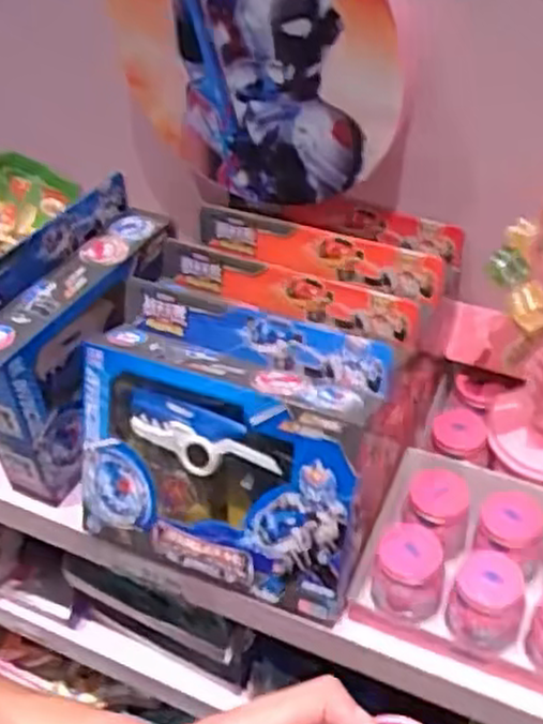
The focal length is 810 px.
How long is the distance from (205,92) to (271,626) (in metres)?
0.514

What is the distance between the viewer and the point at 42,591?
1.094 meters

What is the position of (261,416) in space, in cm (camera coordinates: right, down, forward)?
(-0.8, 4.5, 67.6)

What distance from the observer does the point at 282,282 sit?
76.3 cm

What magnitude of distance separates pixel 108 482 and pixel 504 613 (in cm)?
37.9

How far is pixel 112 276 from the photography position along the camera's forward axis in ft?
2.740

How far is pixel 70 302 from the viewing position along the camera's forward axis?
802mm

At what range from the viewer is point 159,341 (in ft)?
2.459

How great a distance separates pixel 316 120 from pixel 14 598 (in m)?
0.741

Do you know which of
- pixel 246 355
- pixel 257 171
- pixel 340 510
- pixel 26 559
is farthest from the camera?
pixel 26 559

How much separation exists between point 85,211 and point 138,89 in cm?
14.6

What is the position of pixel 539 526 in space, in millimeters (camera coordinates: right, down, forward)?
(240, 147, 706)

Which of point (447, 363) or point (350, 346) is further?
point (447, 363)

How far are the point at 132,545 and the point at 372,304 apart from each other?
0.330 meters

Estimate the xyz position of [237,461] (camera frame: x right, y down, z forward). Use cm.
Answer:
(-3.0, 8.8, 71.9)

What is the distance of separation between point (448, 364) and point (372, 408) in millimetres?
223

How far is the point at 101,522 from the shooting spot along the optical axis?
79.4 cm

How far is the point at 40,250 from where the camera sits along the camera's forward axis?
82.3cm

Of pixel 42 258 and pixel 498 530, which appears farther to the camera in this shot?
pixel 42 258

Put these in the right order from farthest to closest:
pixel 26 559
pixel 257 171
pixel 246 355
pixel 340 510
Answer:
pixel 26 559, pixel 257 171, pixel 246 355, pixel 340 510

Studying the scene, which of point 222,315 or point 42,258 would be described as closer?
point 222,315

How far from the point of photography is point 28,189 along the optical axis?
1043 millimetres

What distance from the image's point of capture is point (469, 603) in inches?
25.88
